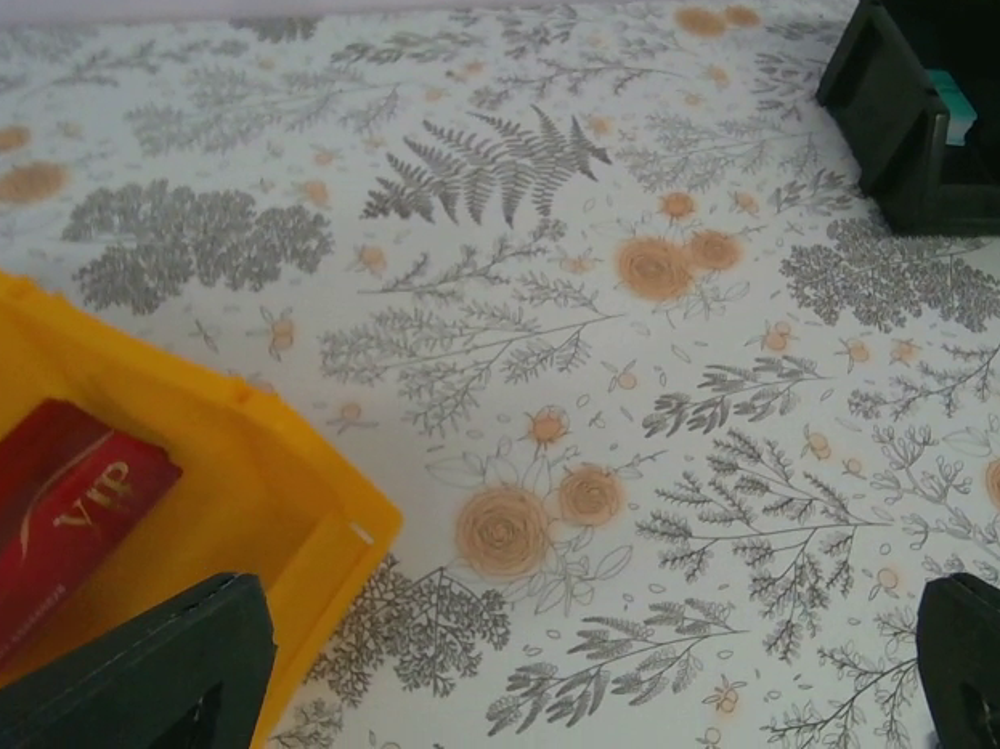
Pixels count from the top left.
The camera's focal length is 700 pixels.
[request] Find the left/right offset of the yellow bin seen at x=275, y=512 relative to the tips of the gripper. Roughly is fine. Answer in a sentence.
[reply] The TCP must translate sideways to align with the yellow bin seen at x=275, y=512, by 5 inches to the left.
[request] Is the gripper going to be short of the yellow bin seen at x=275, y=512 even after moving 2.5 inches in the direction it points? (Y/N)
[reply] Y
